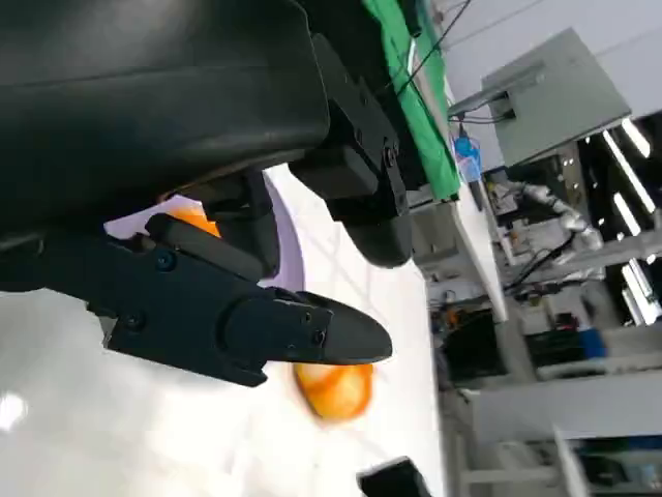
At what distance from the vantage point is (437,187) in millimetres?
1041

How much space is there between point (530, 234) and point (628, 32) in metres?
1.414

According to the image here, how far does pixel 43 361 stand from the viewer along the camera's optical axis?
0.200 meters

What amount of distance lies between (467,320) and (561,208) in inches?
38.81

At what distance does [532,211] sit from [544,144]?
1.515 meters

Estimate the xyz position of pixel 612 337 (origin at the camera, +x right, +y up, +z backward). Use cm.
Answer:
(270.0, -85.2, -393.7)

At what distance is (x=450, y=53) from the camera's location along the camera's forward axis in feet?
6.943

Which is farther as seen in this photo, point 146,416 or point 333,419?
point 333,419

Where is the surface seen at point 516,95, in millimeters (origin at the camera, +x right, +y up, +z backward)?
(660, 568, -1483)

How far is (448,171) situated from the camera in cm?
102.0

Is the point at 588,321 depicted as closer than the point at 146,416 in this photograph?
No

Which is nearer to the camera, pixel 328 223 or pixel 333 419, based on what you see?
pixel 333 419

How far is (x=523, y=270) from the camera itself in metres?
2.510

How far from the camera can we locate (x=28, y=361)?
0.638 ft

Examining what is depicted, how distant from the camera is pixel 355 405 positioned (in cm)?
37.4

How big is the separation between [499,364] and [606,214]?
2248 millimetres

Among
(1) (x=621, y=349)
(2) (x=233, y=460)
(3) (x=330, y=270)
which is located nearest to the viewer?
(2) (x=233, y=460)

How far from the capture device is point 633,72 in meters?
2.045

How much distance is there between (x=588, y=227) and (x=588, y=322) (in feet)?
7.869

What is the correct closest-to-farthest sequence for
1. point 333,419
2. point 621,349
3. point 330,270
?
point 333,419 < point 330,270 < point 621,349

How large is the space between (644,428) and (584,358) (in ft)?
5.638

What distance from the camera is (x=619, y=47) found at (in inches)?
78.35

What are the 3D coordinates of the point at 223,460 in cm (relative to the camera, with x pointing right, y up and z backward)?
(-7.7, -14.4, -27.7)
